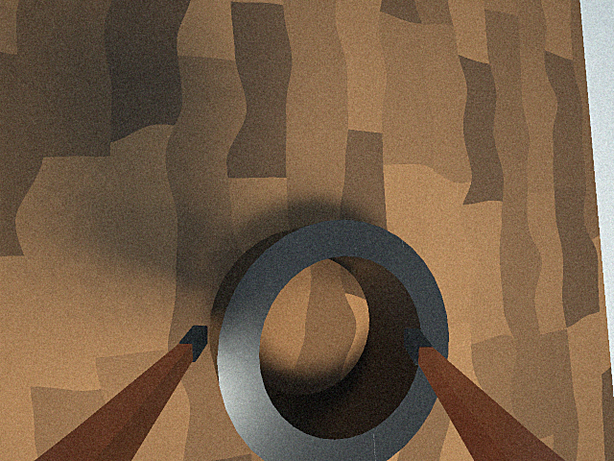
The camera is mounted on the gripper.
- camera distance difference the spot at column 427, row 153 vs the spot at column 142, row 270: 2.4 in
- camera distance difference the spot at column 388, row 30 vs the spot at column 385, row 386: 2.1 in
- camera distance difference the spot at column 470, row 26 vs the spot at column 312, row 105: 1.8 in
